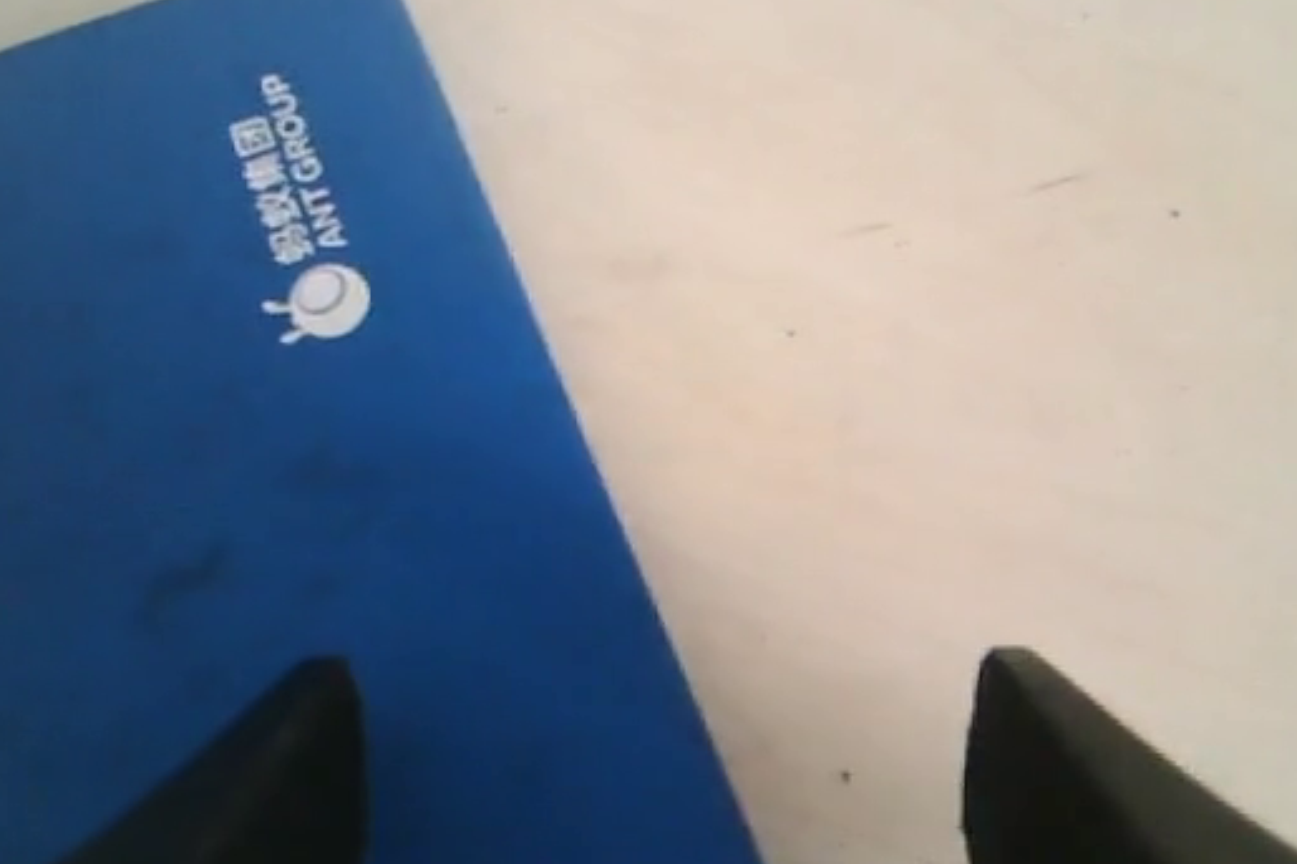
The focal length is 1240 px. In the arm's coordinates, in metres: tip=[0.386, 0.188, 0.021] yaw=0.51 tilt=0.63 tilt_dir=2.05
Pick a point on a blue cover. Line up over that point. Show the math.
Blue cover: at (172, 542)
Spot straight below the gripper: (682, 757)
Offset right in the picture ≈ -0.053 m
Offset up in the picture ≈ 0.020 m
Picture right, in the arm's axes = (cos(yaw), sin(yaw)) = (cos(0.51), sin(0.51)) = (0.873, 0.488)
Picture up, in the arm's axes = (-sin(yaw), cos(yaw)) = (-0.488, 0.873)
Move = offset right × picture right + offset up × picture up = -0.053 × (0.873, 0.488) + 0.020 × (-0.488, 0.873) = (-0.056, -0.008) m
Goal = tip + move = (0.386, 0.188) + (-0.056, -0.008) = (0.330, 0.180) m
Distance to move = √((-0.056)² + (-0.008)²) = 0.057 m
Lined up before moving (within 0.02 m)? 0.057 ≥ 0.02, so no
